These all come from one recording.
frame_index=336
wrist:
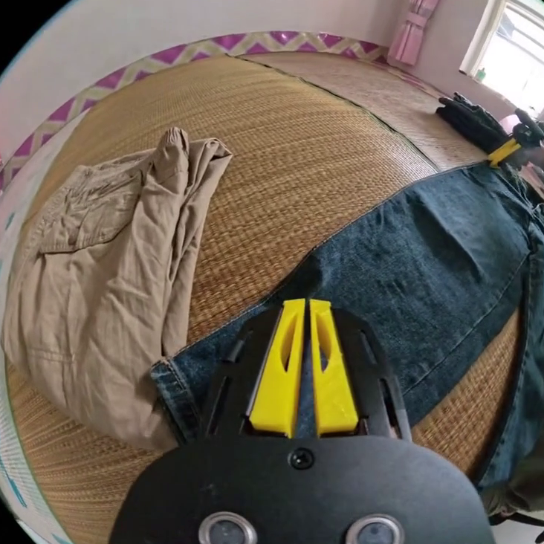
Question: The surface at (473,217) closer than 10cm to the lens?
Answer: No

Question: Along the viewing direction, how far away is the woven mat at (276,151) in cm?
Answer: Roughly 39.7cm

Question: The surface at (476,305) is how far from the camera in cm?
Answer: Roughly 21.5cm

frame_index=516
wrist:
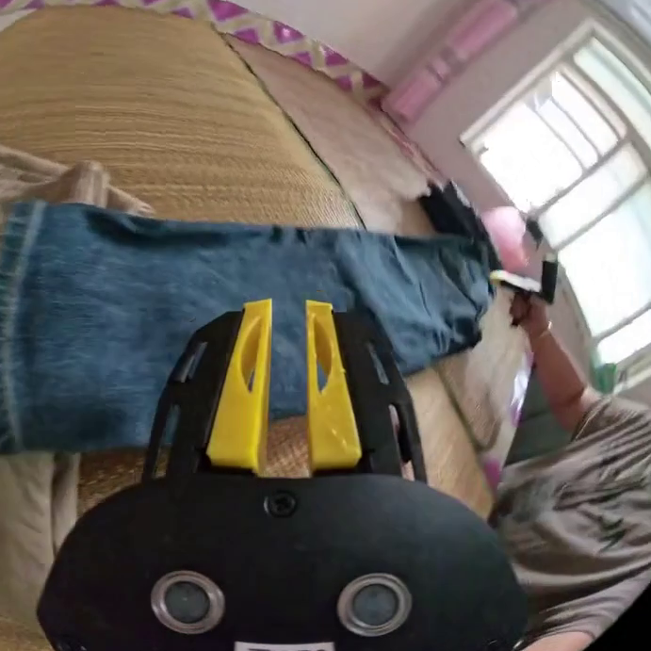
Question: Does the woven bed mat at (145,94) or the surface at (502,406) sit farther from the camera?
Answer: The surface at (502,406)

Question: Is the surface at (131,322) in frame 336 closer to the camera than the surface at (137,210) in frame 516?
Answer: Yes

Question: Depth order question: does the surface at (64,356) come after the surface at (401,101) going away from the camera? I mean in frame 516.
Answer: No

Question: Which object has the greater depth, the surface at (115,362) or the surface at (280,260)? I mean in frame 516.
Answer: The surface at (280,260)

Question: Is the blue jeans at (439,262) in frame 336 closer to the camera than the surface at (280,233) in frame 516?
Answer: Yes

